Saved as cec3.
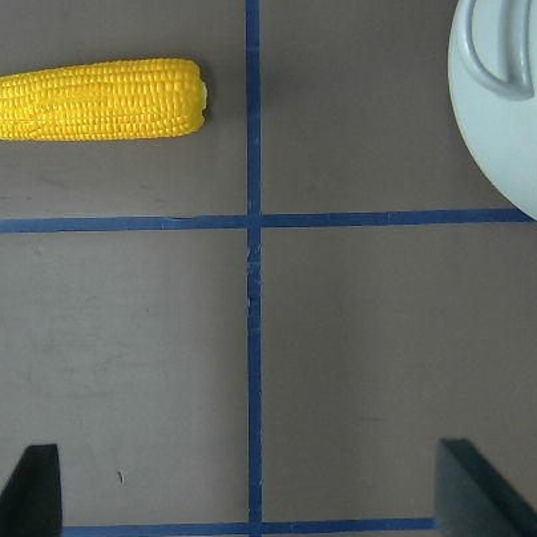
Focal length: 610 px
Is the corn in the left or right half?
left
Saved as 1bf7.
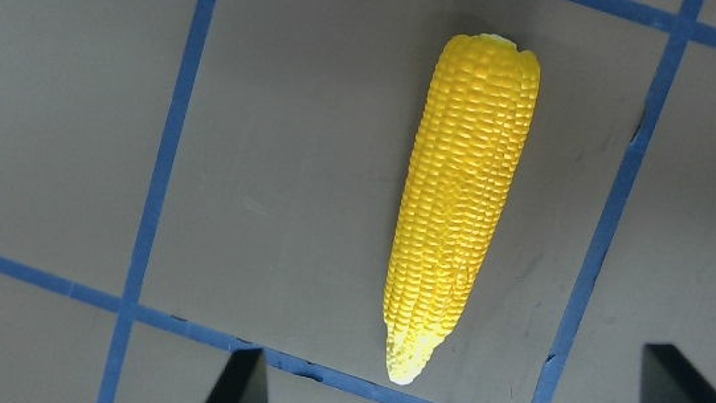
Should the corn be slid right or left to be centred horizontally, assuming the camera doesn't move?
left
